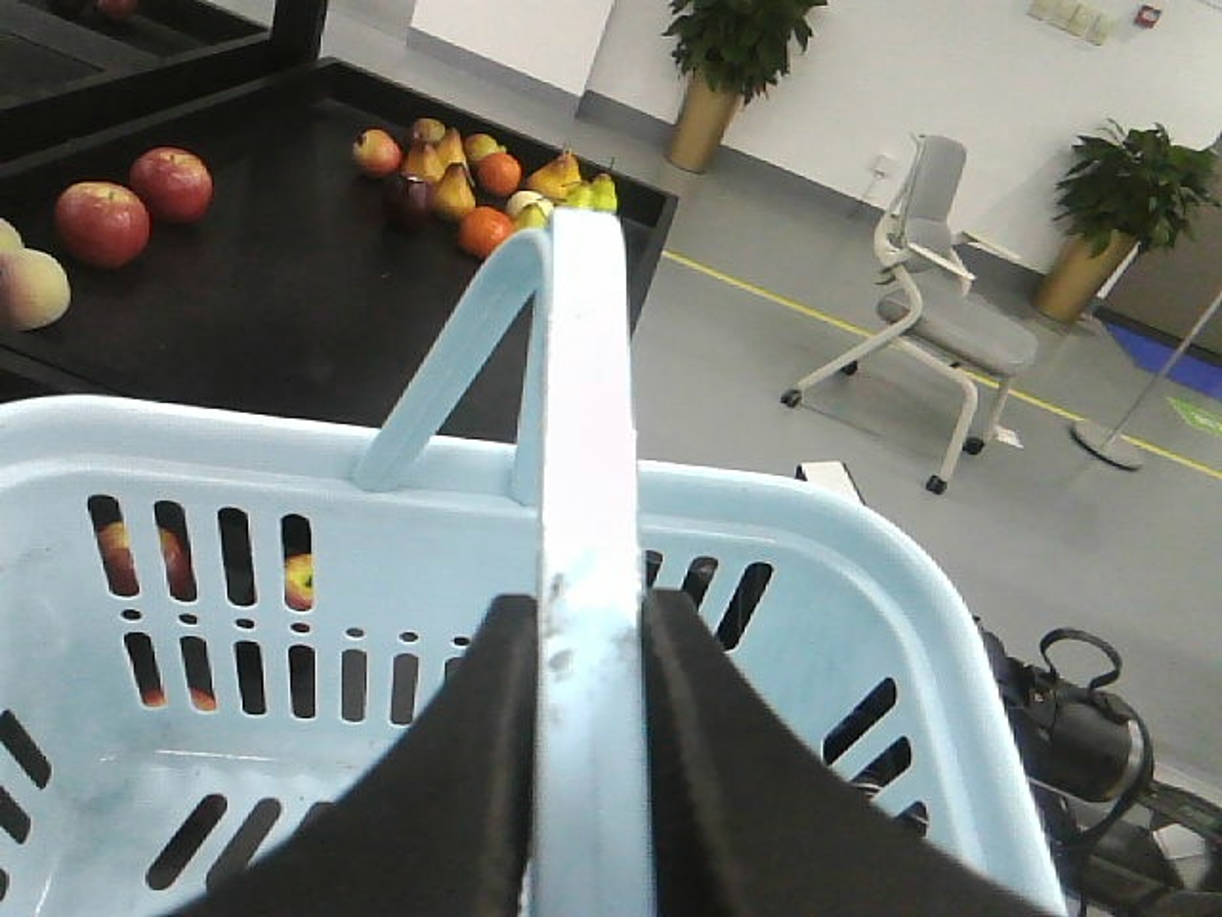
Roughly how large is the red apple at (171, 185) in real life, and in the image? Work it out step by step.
Real span ≈ 9.2 cm
Endpoints: (171, 148), (171, 222)
Span in the image = 222 - 148 = 74 px
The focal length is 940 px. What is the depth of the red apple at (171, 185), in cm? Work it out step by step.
Depth = focal length × real span / span in the image = 940 × 9.2 / 74 = 116.9 cm
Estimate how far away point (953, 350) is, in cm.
292.1
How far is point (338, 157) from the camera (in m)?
1.590
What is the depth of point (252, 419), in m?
0.246
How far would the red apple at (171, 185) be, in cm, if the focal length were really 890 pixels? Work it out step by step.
Depth = focal length × real span / span in the image = 890 × 9.2 / 74 = 110.6 cm
